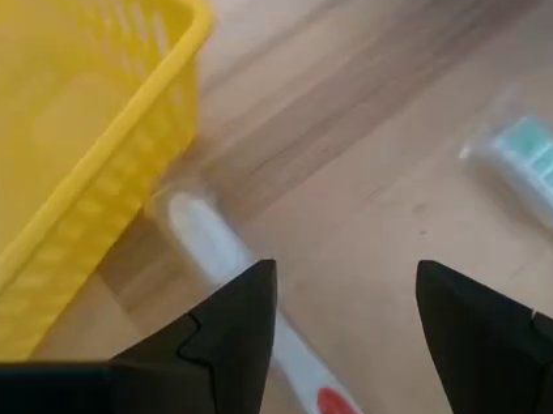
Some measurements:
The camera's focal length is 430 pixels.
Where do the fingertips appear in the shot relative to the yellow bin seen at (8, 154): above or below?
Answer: below
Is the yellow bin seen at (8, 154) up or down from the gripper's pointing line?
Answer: up
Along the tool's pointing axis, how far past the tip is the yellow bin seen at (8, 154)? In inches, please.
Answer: 1.8 inches
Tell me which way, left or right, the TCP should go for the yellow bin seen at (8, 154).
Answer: left
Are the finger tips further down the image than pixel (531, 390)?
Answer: no
